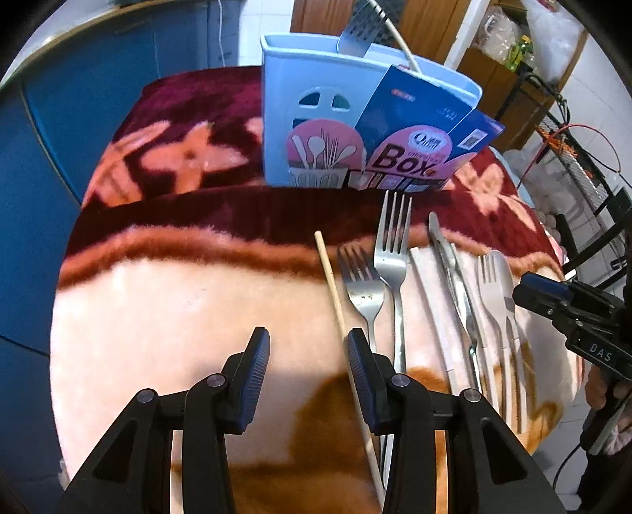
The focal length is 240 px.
How far off is the point at (239, 335) from whoever took this picture? Reply in plain English.
=> Maybe 12.7 cm.
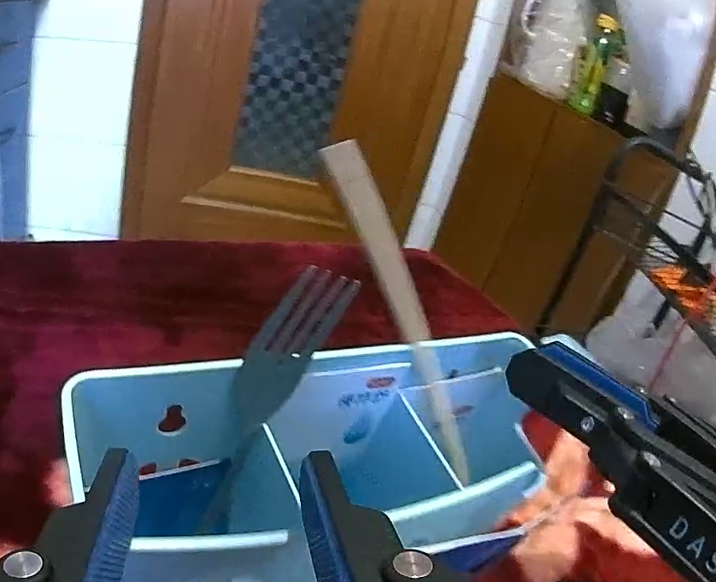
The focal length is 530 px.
How far off is the point at (322, 50) from whoever took this picture? Reply in plain English.
=> Maybe 130.3 cm.
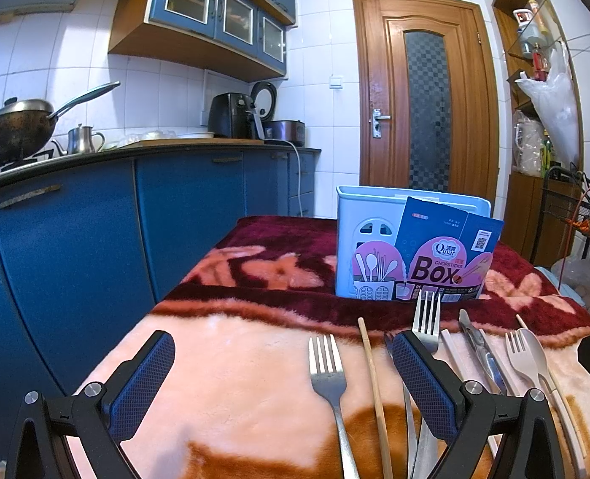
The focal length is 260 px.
How far off is the point at (119, 380) from whoever took this picture? Reply in plain English.
=> Maybe 6.2 cm.
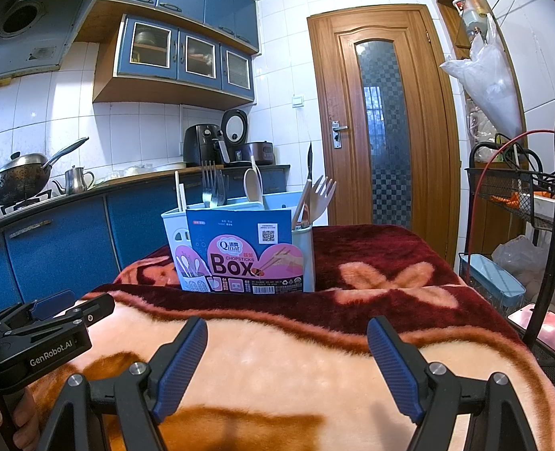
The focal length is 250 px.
How far off is the point at (298, 338) from whoever took this picture? Reply in plain English.
=> Maybe 19.4 cm.
